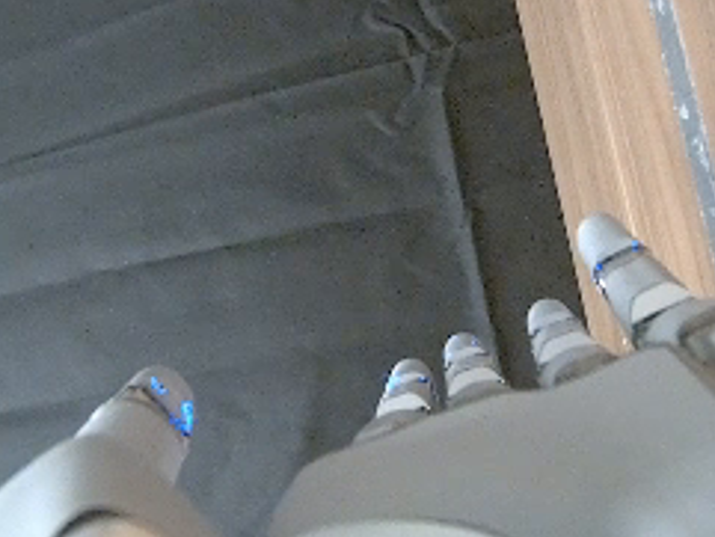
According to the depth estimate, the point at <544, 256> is 472 millimeters from the camera.
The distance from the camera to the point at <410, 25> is 499 millimeters.
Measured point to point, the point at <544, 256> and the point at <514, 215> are 35 millimeters apart.
